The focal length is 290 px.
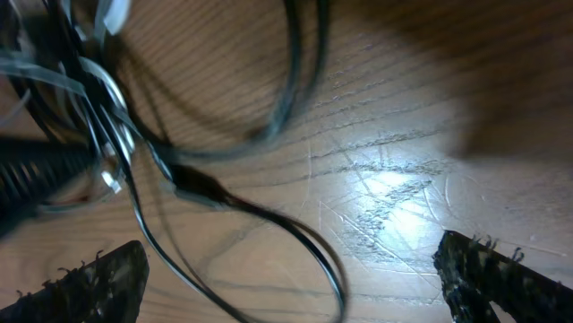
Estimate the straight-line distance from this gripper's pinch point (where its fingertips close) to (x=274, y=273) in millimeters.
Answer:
103

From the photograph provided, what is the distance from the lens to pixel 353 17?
0.370ft

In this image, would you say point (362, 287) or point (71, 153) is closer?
point (362, 287)

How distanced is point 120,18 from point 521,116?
0.20 m

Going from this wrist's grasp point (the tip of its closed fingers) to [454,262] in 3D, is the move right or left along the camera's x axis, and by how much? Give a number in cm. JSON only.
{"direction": "right", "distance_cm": 5.0}

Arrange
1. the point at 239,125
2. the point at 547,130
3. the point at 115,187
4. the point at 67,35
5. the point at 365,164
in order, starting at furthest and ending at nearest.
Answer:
the point at 115,187 > the point at 67,35 > the point at 239,125 > the point at 365,164 > the point at 547,130

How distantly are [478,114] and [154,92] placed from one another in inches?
6.52

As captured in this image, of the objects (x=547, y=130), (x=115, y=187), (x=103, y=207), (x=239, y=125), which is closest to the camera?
(x=547, y=130)

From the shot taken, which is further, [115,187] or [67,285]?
[115,187]

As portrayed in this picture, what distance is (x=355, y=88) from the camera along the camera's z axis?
12.3 cm

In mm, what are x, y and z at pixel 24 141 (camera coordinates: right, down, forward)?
(-159, -12, 176)

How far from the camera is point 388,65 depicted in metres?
0.11

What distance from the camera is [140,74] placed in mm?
172

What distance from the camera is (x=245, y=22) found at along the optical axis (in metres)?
0.13

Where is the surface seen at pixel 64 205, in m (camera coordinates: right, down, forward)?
(-0.215, 0.044, 0.282)

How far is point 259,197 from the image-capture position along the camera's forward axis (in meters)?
0.17

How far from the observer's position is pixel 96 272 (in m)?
0.07

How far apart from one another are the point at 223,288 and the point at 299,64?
0.18 metres

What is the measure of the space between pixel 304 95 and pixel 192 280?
18.3 centimetres

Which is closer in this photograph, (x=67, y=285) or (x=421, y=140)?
(x=67, y=285)

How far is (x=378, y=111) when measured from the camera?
123mm

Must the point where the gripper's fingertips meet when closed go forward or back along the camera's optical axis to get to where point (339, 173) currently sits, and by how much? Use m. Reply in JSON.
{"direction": "forward", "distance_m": 0.047}

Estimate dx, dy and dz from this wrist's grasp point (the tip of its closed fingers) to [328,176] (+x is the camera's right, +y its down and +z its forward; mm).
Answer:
(22, -27, 50)

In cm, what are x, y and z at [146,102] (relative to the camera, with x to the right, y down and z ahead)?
(-8.5, -3.5, 17.9)

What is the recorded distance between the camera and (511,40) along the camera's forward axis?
0.314ft

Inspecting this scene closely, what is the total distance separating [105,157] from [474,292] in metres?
0.24

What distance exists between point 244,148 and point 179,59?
0.06 metres
